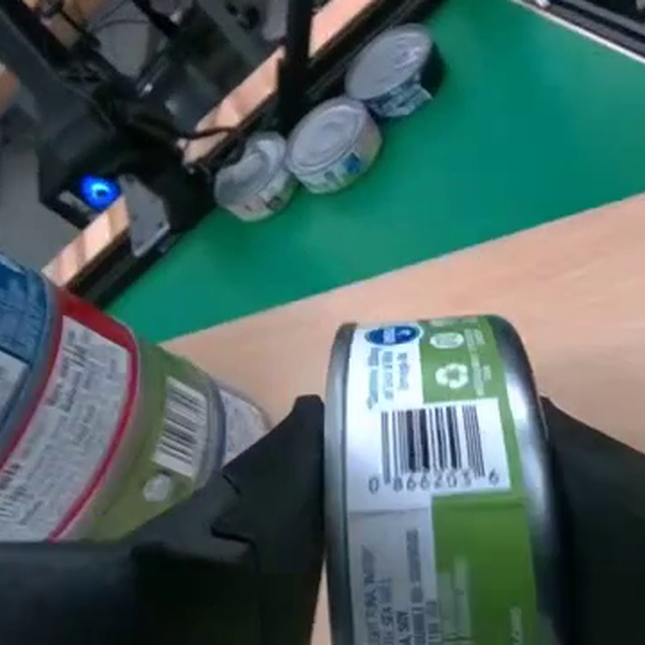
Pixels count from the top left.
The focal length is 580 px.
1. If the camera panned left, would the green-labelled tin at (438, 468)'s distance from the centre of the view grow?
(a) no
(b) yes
b
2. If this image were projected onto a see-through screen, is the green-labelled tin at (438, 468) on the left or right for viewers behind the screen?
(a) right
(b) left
b
